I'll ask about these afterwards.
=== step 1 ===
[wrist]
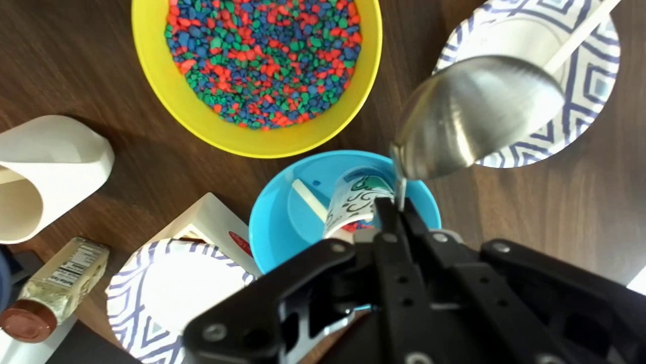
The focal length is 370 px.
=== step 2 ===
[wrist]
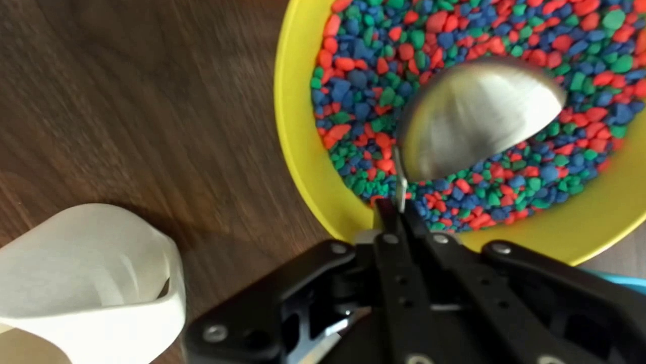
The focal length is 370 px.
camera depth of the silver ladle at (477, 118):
5.0 inches
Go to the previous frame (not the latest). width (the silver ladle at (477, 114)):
1.4 inches
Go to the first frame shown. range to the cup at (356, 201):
11.5 inches
